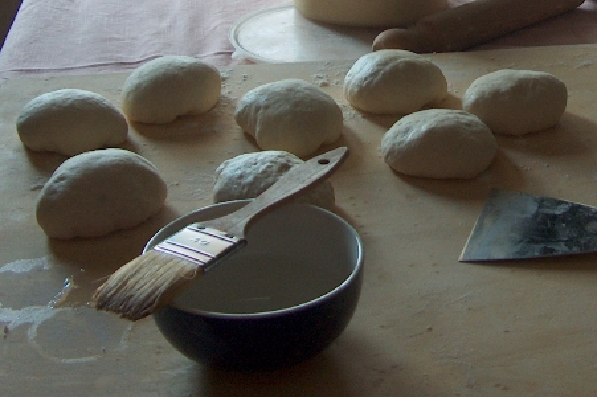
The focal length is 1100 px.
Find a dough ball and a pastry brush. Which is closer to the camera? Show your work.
Dough ball: at (99, 195), depth ≈ 87.3 cm
Pastry brush: at (201, 245), depth ≈ 66.8 cm
Compare the depths: 66.8 < 87.3
Closer: pastry brush
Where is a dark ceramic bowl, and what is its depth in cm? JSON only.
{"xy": [268, 291], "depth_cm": 72.9}
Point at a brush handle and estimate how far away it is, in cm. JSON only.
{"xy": [281, 191], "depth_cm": 72.9}
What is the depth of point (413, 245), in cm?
85.0
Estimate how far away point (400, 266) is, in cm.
82.3
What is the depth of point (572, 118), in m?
1.04
